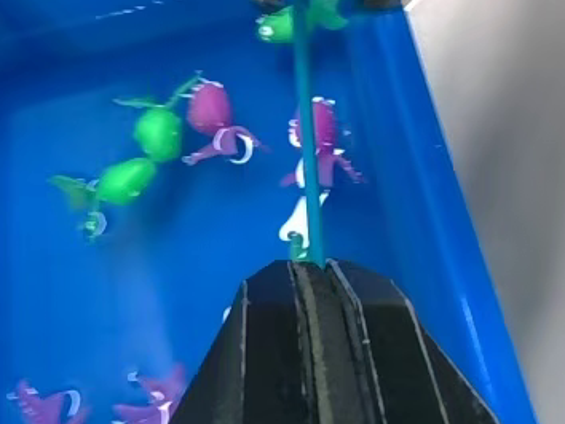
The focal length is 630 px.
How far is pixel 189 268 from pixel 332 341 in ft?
0.553

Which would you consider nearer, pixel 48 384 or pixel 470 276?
pixel 470 276

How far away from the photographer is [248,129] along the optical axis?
250mm

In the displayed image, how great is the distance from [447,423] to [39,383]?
196 millimetres

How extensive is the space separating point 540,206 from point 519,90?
2.27 inches

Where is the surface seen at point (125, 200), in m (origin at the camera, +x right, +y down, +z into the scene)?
(-0.060, -0.004, 0.242)

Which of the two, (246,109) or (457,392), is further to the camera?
(246,109)

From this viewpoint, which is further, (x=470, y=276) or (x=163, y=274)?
(x=163, y=274)

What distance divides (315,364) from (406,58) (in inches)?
6.10

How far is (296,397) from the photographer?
0.061 meters

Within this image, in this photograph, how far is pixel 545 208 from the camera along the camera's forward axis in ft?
0.801

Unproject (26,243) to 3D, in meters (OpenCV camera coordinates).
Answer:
(-0.101, 0.012, 0.247)

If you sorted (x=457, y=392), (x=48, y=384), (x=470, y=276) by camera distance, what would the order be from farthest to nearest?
1. (x=48, y=384)
2. (x=470, y=276)
3. (x=457, y=392)

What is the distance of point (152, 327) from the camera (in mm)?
224

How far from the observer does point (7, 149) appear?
0.266 metres

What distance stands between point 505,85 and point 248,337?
239 mm

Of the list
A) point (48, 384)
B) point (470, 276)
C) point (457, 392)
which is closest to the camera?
point (457, 392)

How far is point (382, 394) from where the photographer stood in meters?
0.060

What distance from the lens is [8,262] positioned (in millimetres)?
244

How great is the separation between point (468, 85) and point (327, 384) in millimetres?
236

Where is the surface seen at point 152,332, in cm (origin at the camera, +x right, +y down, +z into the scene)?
(-4.7, 4.3, 22.3)

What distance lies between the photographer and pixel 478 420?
0.060m

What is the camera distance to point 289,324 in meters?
0.069
